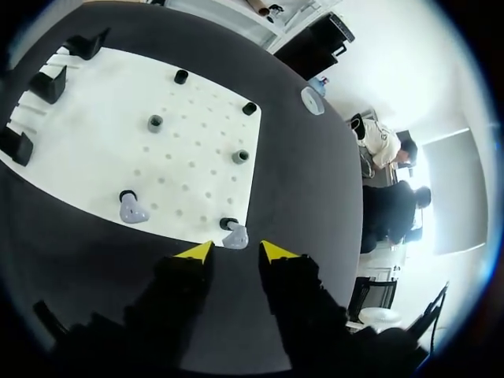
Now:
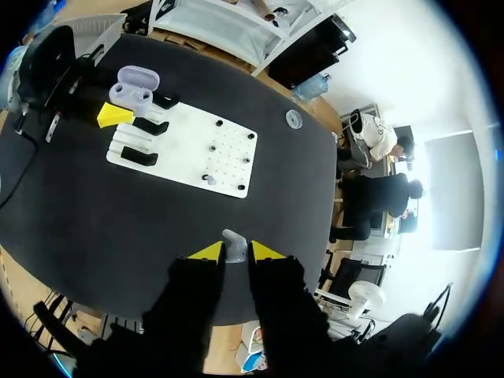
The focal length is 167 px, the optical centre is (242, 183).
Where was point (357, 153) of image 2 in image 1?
[362, 162]
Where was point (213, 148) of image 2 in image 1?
[159, 124]
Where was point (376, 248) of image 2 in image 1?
[382, 261]
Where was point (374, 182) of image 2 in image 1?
[379, 192]
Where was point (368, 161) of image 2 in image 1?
[370, 170]
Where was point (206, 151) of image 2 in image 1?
[145, 131]
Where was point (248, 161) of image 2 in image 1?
[244, 157]
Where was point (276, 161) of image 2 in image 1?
[297, 162]
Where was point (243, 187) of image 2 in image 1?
[234, 223]
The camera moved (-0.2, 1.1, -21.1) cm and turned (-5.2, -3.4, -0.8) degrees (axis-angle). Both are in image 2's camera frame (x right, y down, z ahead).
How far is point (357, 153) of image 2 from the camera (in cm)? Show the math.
Match in image 1: (362, 162)
Lens distortion: too large to triangulate
Estimated depth ≈ 142.6 cm
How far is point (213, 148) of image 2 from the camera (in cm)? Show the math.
Match in image 1: (159, 124)
Lens distortion: too large to triangulate
Estimated depth ≈ 32.0 cm
